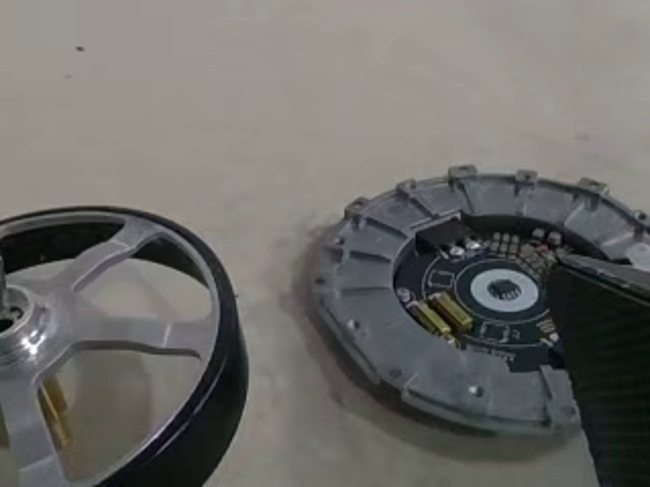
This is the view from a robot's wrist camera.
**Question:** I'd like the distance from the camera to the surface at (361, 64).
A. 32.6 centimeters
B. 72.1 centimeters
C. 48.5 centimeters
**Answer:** A.

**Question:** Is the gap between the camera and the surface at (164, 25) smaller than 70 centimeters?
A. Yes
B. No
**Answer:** A.

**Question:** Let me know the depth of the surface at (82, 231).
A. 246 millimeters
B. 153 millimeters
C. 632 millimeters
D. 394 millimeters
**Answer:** B.

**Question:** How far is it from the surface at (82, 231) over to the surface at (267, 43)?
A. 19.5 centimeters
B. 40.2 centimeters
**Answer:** A.

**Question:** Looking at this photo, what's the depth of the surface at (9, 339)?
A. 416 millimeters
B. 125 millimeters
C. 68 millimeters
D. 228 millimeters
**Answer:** B.

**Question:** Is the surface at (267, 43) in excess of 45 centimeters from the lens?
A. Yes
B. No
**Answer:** B.

